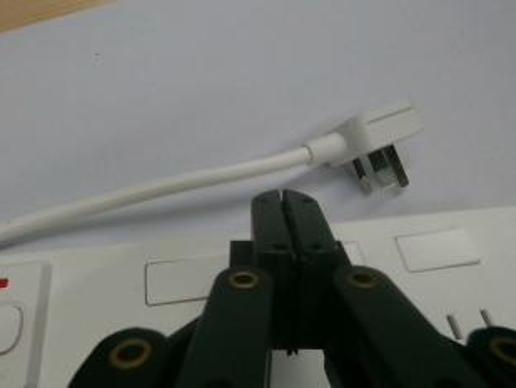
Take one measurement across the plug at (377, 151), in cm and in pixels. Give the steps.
Physical size: about 3.4 cm
Edges: (365, 114), (388, 186)
Apparent size = sqrt((388 - 365)^2 + (186 - 114)^2) = 76 px
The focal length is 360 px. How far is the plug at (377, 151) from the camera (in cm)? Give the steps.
Distance = focal length * physical size / apparent size = 360 * 3.4 / 76 = 16.1 cm
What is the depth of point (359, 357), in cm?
6.1
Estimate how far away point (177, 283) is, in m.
0.12
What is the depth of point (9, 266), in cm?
11.1
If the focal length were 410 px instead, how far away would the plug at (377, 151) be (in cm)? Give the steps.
Distance = focal length * physical size / apparent size = 410 * 3.4 / 76 = 18.3 cm
